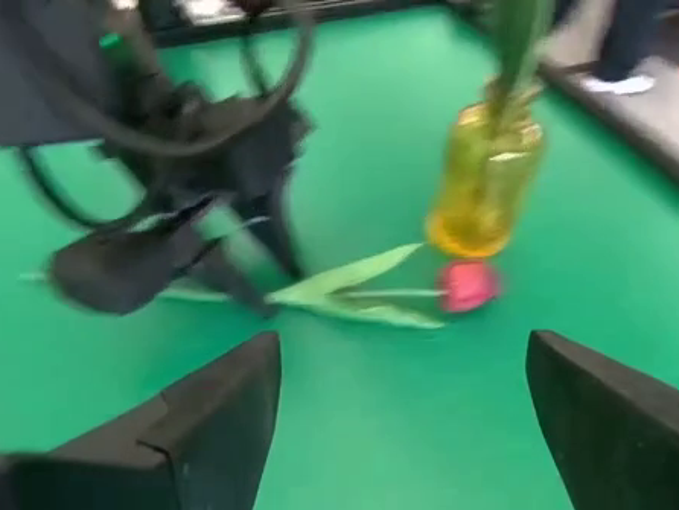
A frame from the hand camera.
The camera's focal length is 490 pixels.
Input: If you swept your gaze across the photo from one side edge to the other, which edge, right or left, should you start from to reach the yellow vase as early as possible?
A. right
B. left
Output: A
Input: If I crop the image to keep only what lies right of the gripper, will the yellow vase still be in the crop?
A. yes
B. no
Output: A
